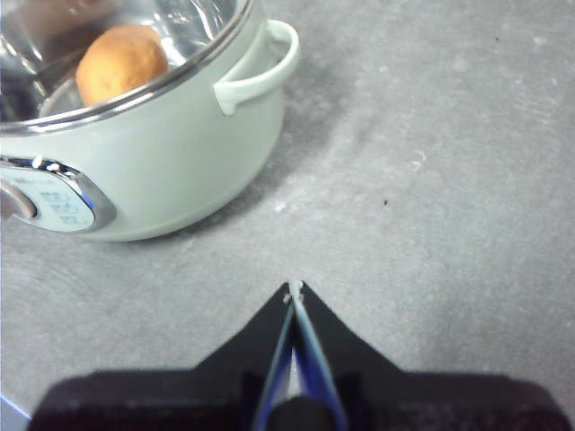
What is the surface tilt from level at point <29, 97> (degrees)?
Roughly 72°
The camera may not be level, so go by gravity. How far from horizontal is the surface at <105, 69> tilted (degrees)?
Roughly 28°
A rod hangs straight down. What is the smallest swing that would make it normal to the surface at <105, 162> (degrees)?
Roughly 85°
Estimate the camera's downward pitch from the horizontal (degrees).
Roughly 55°
